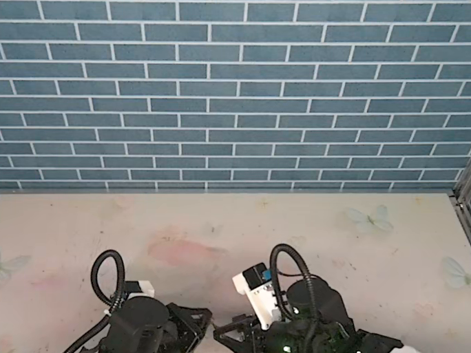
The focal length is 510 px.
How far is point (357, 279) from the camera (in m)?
1.082
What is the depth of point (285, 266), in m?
1.102
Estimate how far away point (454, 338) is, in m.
0.993
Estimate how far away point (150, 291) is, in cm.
78.6
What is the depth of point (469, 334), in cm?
100.5
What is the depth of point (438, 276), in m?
1.097
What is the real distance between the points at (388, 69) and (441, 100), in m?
0.154
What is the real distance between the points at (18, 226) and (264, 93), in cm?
62.6
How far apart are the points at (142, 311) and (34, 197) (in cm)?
73.6
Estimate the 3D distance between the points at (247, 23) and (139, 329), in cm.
62.7
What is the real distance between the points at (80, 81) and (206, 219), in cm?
41.0
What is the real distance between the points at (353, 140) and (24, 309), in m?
0.809
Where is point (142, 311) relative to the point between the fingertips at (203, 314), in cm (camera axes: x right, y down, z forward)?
-7.6, -3.3, -19.0
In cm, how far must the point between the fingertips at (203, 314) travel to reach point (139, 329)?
22.7
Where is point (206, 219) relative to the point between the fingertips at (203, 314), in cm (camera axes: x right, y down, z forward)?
0.8, -16.7, 37.2
